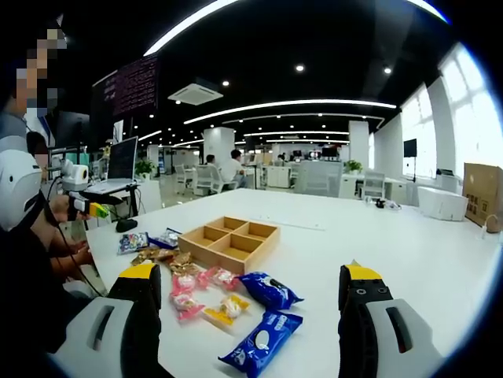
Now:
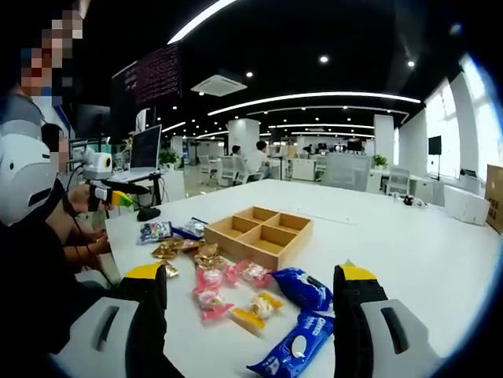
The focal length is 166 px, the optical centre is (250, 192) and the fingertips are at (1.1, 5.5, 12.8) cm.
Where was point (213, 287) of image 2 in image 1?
[187, 291]
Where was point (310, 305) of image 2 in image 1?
[273, 304]
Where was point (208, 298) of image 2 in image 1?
[183, 300]
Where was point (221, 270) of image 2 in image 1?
[193, 276]
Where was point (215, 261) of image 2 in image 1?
[189, 268]
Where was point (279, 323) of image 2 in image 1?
[246, 320]
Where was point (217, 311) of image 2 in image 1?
[191, 311]
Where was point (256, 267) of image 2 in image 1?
[225, 272]
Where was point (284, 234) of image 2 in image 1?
[251, 241]
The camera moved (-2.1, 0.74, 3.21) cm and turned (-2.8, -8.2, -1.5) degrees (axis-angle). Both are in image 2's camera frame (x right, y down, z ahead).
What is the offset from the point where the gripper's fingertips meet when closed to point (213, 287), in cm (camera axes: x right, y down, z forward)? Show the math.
Match in image 1: (187, 291)
Lens distortion: too large to triangulate
Depth by eye: about 23.2 cm
Right of the camera: about -5.9 cm
Down from the camera: about 15.4 cm
Offset = (right, down, depth) - fingertips = (-5.9, 15.4, 23.2) - (1.1, 5.5, 12.8) = (-7.0, 9.9, 10.4) cm
Between the fingers? no
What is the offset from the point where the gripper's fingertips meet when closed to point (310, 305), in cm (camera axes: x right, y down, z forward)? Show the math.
Match in image 1: (273, 304)
Lens distortion: too large to triangulate
Depth by eye: about 17.7 cm
Right of the camera: about 8.1 cm
Down from the camera: about 15.4 cm
Offset = (right, down, depth) - fingertips = (8.1, 15.4, 17.7) - (1.1, 5.5, 12.8) = (7.0, 9.9, 4.9) cm
Between the fingers? no
